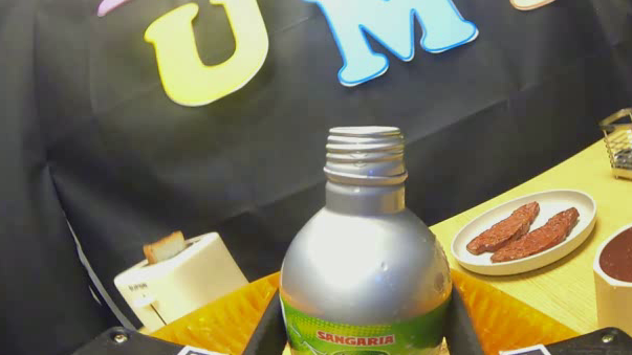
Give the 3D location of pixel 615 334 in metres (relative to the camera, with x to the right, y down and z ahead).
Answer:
(0.083, 0.059, 0.061)

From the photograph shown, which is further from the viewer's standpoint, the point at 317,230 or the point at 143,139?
the point at 143,139

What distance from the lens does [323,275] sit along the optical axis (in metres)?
0.11

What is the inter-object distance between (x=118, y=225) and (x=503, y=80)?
1.00m

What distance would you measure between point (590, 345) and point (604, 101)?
863mm

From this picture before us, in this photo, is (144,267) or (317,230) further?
(144,267)

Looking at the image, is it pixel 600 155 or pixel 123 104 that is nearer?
pixel 600 155

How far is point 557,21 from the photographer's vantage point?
60.0 cm

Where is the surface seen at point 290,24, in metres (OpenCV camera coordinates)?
(-0.065, -0.379, 0.683)

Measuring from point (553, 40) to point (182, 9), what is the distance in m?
0.92

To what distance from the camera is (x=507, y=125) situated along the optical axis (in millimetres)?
638

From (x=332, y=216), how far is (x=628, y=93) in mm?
952

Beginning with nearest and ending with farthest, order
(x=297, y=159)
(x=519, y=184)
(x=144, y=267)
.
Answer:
(x=144, y=267)
(x=519, y=184)
(x=297, y=159)

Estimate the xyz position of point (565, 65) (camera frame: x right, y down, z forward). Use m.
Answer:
(0.579, -0.289, 0.608)

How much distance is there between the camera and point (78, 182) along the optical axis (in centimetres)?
79.1

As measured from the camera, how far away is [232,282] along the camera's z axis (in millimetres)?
506

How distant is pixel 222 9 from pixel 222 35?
0.08 m

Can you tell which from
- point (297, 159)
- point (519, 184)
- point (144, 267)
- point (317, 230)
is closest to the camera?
point (317, 230)

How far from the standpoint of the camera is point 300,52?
684mm

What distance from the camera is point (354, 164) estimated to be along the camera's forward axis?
0.11 metres

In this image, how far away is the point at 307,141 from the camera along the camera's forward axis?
27.30 inches

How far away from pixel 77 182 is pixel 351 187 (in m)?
0.96

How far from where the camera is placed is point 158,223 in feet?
2.50
